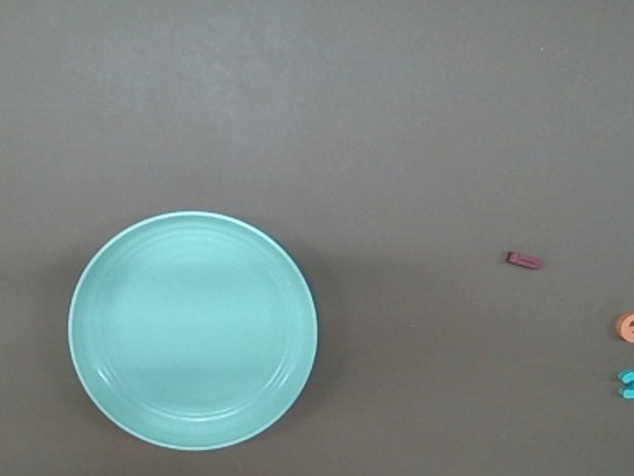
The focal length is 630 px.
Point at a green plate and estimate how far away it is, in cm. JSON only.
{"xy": [192, 320], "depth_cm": 51.5}
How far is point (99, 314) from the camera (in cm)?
50.6
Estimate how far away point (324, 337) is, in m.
0.53
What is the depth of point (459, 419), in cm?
54.6
